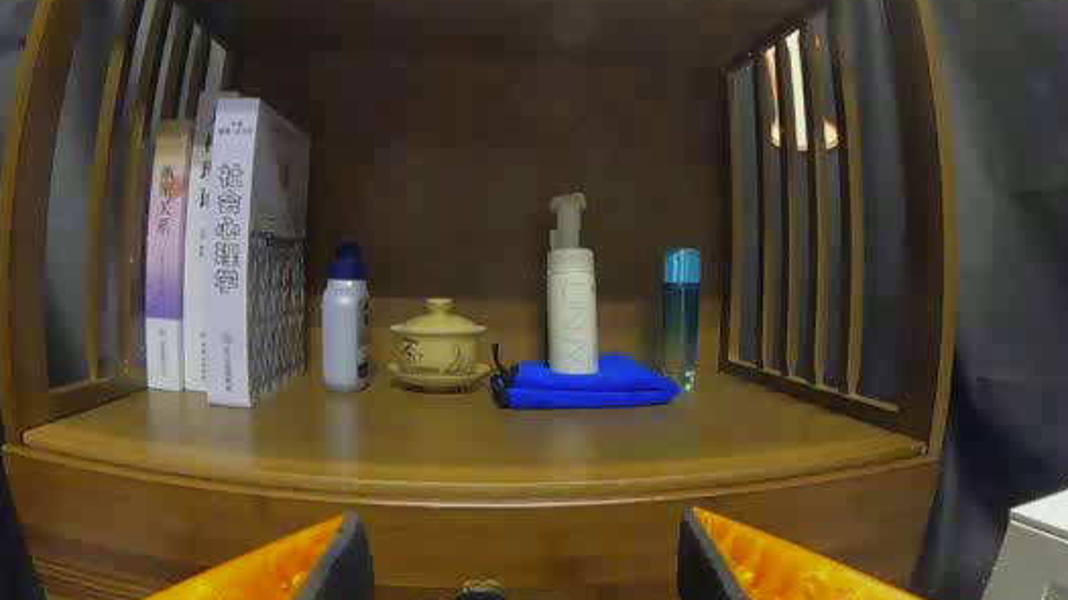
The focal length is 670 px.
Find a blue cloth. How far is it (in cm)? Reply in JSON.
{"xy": [627, 383], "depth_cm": 49.9}
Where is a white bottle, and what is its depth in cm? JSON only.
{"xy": [572, 261], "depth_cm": 58.5}
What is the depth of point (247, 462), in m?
0.320
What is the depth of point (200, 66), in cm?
53.9
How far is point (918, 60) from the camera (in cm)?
35.2
